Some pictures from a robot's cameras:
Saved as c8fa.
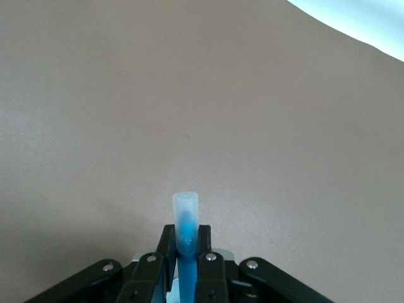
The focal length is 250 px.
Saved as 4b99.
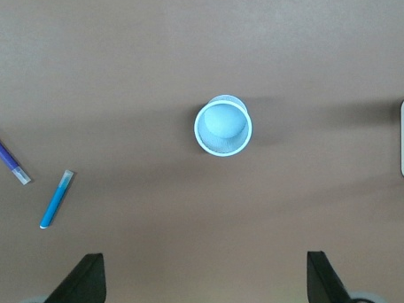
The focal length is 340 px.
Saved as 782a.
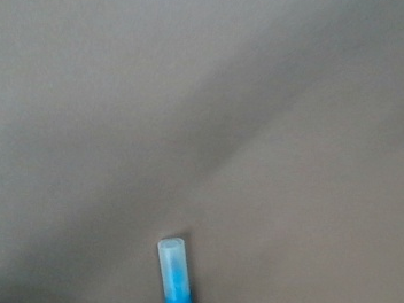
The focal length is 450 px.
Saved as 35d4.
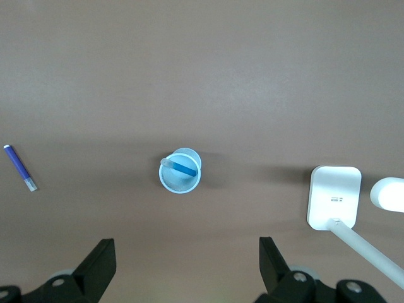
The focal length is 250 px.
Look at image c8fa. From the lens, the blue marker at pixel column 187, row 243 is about 144 millimeters away.
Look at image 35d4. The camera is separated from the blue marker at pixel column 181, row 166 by 588 millimeters.
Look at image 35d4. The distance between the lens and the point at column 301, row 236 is 635 millimeters.
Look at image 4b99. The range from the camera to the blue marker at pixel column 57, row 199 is 683 millimeters.
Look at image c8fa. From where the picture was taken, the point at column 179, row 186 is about 297 millimeters away.
